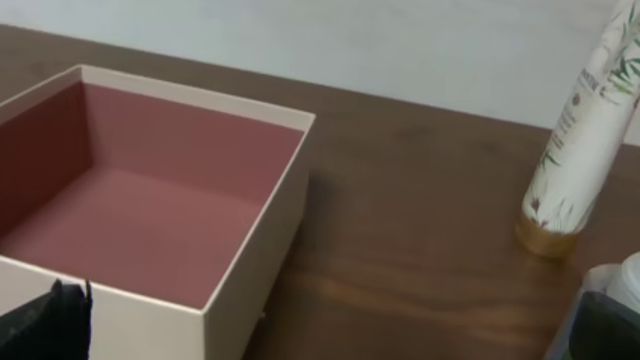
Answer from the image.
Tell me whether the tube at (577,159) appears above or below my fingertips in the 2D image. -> In the 2D image, the tube at (577,159) is above the fingertips.
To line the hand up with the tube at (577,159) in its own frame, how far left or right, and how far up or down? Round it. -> Move the gripper 0.17 m right and 0.07 m down.
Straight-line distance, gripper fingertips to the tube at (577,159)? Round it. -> 0.30 m, roughly.
